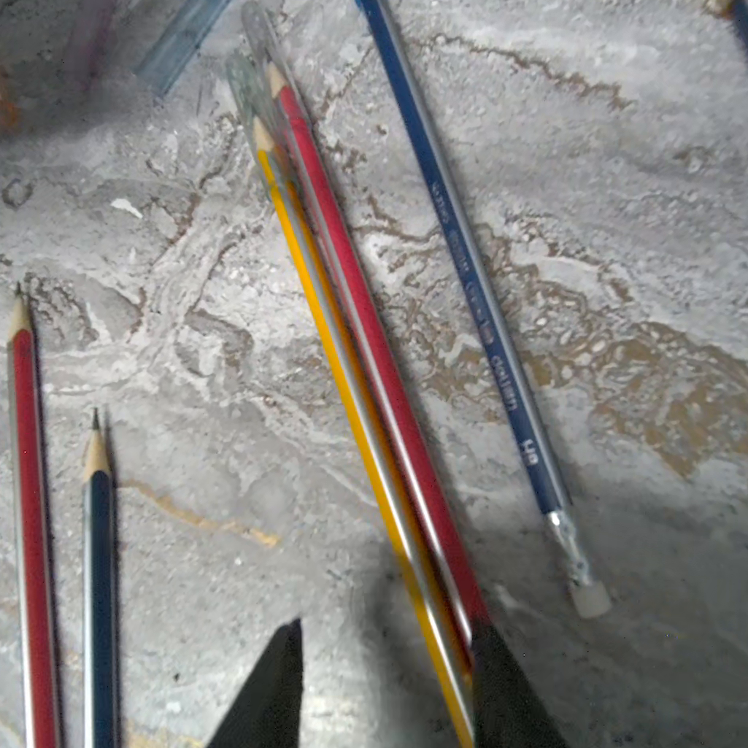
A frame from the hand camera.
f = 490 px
If the end effector should aim straight at the blue pencil at 533,445, what in-plane move is needed?
A: right by 0.030 m, then up by 0.028 m
B: left by 0.030 m, then up by 0.028 m
C: left by 0.030 m, then down by 0.028 m
D: right by 0.030 m, then down by 0.028 m

A

How much should the claw move across and up or down to aim at the yellow pencil at 421,581 in m?

Right by 0.006 m, then up by 0.002 m.

what's the forward distance to the yellow pencil at 421,581 from the fingertips along the gripper's axis
A: 0.033 m
B: 0.015 m

B

